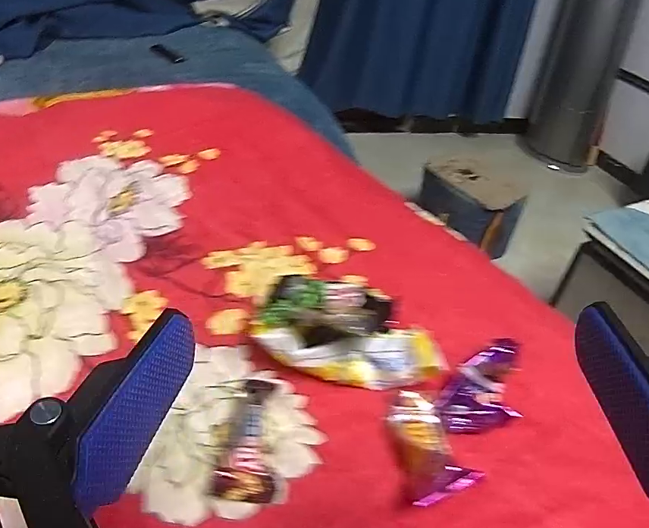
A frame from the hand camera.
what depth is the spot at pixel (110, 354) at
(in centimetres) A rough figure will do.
24 cm
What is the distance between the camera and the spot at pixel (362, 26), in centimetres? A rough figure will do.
170 cm
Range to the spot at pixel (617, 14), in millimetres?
1666 mm
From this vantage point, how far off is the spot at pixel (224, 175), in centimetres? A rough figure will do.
42 cm
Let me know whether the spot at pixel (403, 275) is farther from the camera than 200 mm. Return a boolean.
True
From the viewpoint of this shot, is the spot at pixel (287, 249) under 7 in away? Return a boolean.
False
